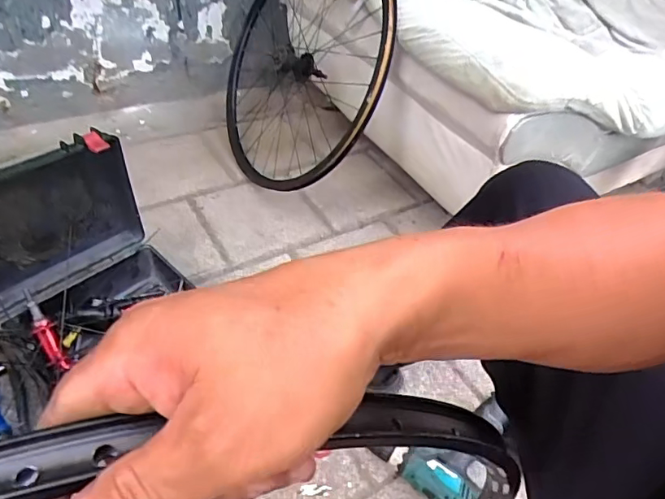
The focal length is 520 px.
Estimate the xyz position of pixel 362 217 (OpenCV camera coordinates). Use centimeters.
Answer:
(6.8, -7.3, 119.0)

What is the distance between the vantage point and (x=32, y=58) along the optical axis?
113.4 cm

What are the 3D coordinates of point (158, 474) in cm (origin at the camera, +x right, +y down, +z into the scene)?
(-5.5, 7.1, 16.6)

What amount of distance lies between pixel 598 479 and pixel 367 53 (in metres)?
0.850

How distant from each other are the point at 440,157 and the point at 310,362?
3.116 feet

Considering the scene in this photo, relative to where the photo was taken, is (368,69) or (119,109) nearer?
(368,69)

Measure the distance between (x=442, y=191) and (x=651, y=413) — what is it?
0.747 metres

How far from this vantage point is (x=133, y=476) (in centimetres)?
17.0

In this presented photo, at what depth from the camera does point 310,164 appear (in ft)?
4.327

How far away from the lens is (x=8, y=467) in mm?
191

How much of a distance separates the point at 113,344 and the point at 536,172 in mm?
521

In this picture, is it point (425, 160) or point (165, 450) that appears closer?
point (165, 450)

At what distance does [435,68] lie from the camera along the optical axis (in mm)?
889

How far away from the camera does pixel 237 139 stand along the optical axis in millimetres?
1294

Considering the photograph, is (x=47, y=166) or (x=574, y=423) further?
(x=47, y=166)

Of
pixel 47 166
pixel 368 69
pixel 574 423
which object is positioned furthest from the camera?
pixel 368 69

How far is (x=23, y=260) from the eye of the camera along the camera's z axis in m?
0.823

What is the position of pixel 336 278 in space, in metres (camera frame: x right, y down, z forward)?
(0.001, 0.010, 0.189)

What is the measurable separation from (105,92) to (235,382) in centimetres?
127.5

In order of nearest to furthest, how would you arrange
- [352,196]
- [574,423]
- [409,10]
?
[574,423]
[409,10]
[352,196]

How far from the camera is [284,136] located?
50.20 inches

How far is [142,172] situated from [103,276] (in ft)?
1.061

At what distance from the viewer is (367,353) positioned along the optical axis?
179mm
